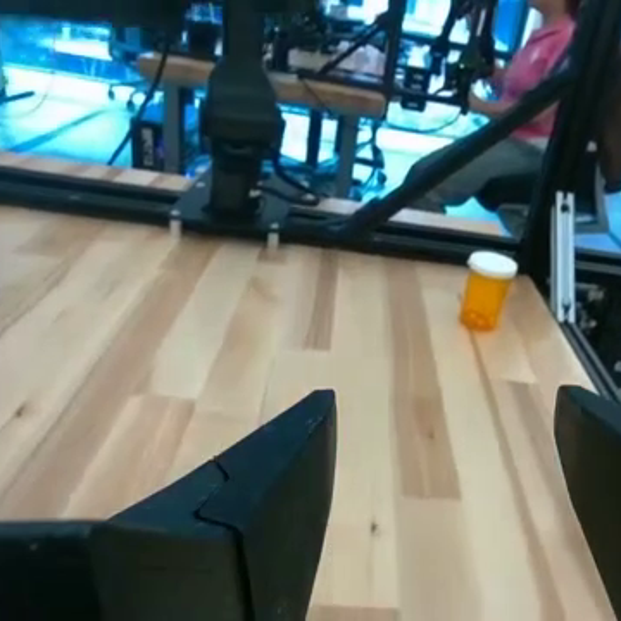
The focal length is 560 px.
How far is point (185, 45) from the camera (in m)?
1.949
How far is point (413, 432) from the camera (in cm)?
39.7
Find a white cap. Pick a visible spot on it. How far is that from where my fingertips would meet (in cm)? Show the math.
Where the fingertips would meet: at (445, 413), depth ≈ 11.0 cm
White cap: at (489, 264), depth ≈ 52.7 cm
Ahead = object depth - fingertip depth = 52.7 - 11.0 = 41.7 cm
Right of the fingertips ≈ 8.0 cm
Down from the fingertips ≈ -6.7 cm
Total distance = √(ahead² + right² + down²) = √(41.7² + 8.0² + (-6.7)²) = 43.0 cm
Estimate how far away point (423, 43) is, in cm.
251.8
